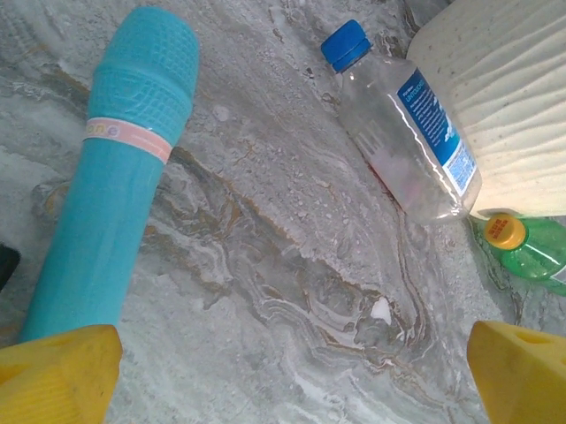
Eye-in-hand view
To tow the blue-capped bottle @ (393, 117) further from the centre of the photo, which side of it should the rope be tied to, right or left?
right
A slot cut to match the width of the blue-capped bottle @ (393, 117) is used for the blue cap @ (347, 44). Is the slot too narrow or too wide for it?
too wide
Before grasping, the arm should get the blue-capped bottle @ (393, 117) into the image centre. Should the camera yaw left or right?
right
